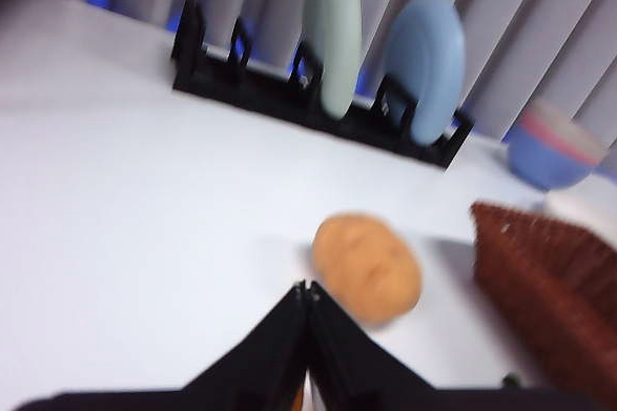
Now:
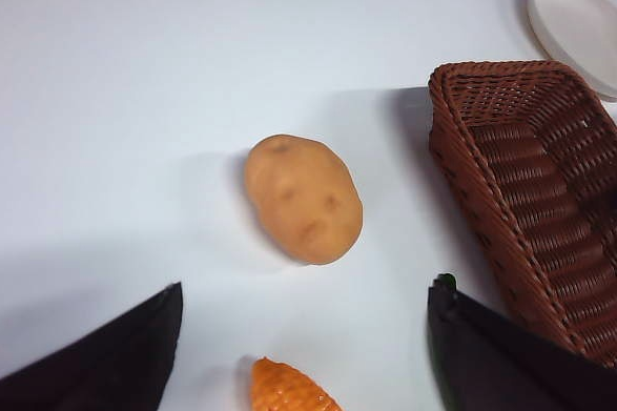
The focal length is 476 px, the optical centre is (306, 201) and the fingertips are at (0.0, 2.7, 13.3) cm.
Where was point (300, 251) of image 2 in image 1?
[365, 299]
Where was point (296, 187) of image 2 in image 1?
[364, 235]
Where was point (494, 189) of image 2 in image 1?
[536, 268]
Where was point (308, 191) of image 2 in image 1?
[375, 237]
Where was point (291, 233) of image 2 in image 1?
[358, 276]
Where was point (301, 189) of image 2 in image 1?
[368, 236]
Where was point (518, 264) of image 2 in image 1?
[566, 325]
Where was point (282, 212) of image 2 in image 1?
[350, 256]
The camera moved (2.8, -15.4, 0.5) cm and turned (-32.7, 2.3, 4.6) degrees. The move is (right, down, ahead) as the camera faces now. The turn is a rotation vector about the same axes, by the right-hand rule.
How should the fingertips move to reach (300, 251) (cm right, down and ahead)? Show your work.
Same point in image 1: (365, 299)
Lens distortion: small
Without the rotation = (365, 299) rotated by (32.7, -2.3, -4.6) degrees = (344, 13)
Parallax in y = 13 - 251 = -238 px
Pixels from centre = 13 - 201 = -188 px
Depth = (focal length * move down - pixels from centre * move ahead) / parallax = (476 * (-15.4) - (-188) * 0.5) / (-238) = (-7330.4 - (-94)) / (-238) = -7236.4 / (-238) = 30.4 cm
Right of the camera = (x - centre x) * depth / focal length = (300 - 306) * 30.4 / 476 = -0.4 cm
Down from the camera = (y - centre y) * depth / focal length = (251 - 201) * 30.4 / 476 = 3.2 cm
From the fingertips = (right, down, depth) - fingertips = (-0.4, 3.2, 30.4) - (0.0, 2.7, 13.3) = (-0.4, 0.5, 17.1) cm
Between the fingers? no
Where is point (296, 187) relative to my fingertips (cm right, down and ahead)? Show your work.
Same point in image 1: (364, 235)
Lens distortion: small
Without the rotation = (364, 235) rotated by (32.7, -2.3, -4.6) degrees = (342, -63)
Parallax in y = -63 - 187 = -250 px
Pixels from centre = -63 - 201 = -264 px
Depth = (focal length * move down - pixels from centre * move ahead) / parallax = (476 * (-15.4) - (-264) * 0.5) / (-250) = (-7330.4 - (-132)) / (-250) = -7198.4 / (-250) = 28.8 cm
Right of the camera = (x - centre x) * depth / focal length = (296 - 306) * 28.8 / 476 = -0.6 cm
Down from the camera = (y - centre y) * depth / focal length = (187 - 201) * 28.8 / 476 = -0.8 cm
From the fingertips = (right, down, depth) - fingertips = (-0.6, -0.8, 28.8) - (0.0, 2.7, 13.3) = (-0.6, -3.5, 15.5) cm
Between the fingers? no
